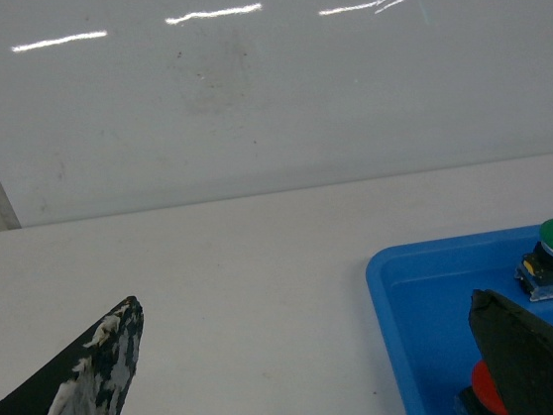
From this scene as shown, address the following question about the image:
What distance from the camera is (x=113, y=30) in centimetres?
45.5

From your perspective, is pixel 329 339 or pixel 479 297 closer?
pixel 479 297

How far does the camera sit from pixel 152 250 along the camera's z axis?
1.556 feet

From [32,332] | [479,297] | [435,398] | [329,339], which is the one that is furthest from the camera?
[32,332]

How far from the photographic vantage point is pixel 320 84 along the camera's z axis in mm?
486

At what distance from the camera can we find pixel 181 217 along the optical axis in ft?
1.674

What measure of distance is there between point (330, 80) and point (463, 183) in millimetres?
202

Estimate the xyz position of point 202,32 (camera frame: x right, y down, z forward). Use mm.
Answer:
(-84, -200, 458)

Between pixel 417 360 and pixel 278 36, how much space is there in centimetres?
36.8

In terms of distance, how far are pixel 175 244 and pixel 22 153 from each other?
0.244 meters

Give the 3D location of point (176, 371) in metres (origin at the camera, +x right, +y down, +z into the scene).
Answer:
(-0.090, 0.148, 0.354)

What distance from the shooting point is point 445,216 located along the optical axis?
445 mm

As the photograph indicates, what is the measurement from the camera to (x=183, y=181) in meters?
0.540

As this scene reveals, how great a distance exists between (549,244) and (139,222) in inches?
17.34

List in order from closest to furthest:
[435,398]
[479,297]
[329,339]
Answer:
1. [479,297]
2. [435,398]
3. [329,339]

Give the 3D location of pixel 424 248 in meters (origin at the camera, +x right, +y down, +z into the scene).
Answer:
(0.139, 0.038, 0.375)

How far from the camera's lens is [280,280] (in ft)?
1.354

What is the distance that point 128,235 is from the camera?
0.500 meters

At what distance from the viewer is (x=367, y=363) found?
1.091 ft

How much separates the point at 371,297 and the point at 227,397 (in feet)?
0.520

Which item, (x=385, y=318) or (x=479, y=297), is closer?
(x=479, y=297)

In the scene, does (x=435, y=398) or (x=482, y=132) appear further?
(x=482, y=132)

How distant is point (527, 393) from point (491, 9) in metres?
0.491
